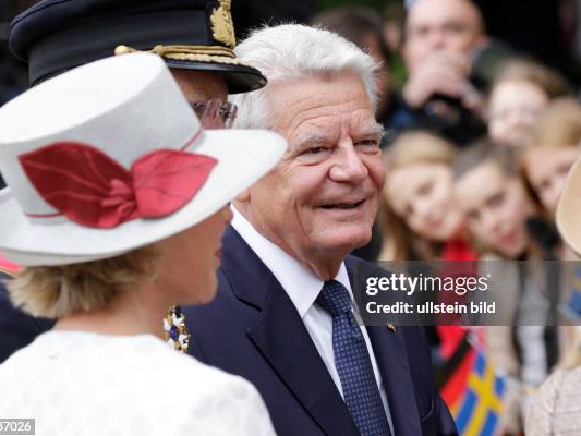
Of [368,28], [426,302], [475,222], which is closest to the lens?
[426,302]

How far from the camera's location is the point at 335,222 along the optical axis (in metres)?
7.95

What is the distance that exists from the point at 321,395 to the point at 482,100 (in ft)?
29.7

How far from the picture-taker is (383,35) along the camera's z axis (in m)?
16.5

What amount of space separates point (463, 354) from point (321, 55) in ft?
10.3

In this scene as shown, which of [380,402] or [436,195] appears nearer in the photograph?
[380,402]

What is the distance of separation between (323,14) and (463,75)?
1.26 meters

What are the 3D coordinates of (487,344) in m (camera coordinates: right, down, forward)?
(0.80, 0.52, 11.10)

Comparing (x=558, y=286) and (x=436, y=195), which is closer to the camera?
(x=558, y=286)

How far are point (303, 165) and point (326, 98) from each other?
227 millimetres

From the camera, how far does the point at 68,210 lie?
5176 millimetres

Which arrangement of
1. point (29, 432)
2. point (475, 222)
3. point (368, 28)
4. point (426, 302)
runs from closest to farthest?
point (29, 432) < point (426, 302) < point (475, 222) < point (368, 28)

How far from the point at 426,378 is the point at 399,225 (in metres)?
5.67

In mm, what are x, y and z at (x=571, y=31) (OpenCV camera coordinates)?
(2293, -1524, 22295)

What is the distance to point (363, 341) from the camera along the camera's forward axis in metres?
7.76

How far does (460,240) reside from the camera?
13694 mm

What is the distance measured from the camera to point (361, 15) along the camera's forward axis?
16313mm

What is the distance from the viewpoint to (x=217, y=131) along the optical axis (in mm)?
5520

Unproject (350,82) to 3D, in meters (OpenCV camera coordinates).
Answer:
(0.18, -0.41, 8.22)

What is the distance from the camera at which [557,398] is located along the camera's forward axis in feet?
23.1

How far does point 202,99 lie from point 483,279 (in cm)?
98

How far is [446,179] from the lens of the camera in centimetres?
1402

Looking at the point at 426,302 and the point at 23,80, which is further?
the point at 23,80
